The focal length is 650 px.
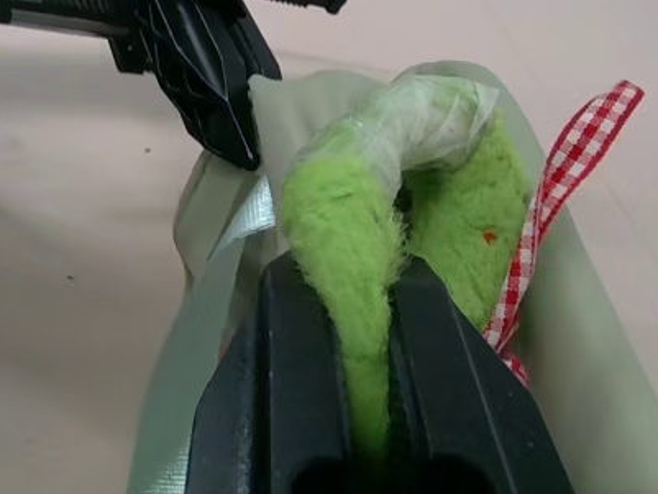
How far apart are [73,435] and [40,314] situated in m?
0.059

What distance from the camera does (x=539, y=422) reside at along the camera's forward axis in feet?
0.216

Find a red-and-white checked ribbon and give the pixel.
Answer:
(571, 156)

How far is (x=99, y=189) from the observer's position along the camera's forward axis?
322 millimetres

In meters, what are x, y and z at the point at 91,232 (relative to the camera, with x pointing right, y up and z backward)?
(-0.113, 0.007, -0.303)

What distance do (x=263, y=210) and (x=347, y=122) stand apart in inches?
1.34

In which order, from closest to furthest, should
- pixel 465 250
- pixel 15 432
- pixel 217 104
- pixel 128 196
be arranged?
pixel 465 250, pixel 217 104, pixel 15 432, pixel 128 196

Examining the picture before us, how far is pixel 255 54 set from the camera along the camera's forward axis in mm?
183

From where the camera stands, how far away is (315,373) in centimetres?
6.4

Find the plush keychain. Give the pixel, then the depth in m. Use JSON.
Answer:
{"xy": [481, 189], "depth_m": 0.106}

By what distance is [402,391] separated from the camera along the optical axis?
65 millimetres

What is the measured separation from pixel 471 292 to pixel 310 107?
1.78 inches

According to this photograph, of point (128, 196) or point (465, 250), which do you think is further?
point (128, 196)

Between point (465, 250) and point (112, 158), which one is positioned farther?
point (112, 158)

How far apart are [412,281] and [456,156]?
0.035 meters

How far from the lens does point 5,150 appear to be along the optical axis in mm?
327

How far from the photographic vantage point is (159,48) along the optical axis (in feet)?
0.601

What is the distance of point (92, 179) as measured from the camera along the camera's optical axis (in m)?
0.326

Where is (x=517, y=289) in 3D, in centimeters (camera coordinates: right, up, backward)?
(3.2, -0.7, -11.4)
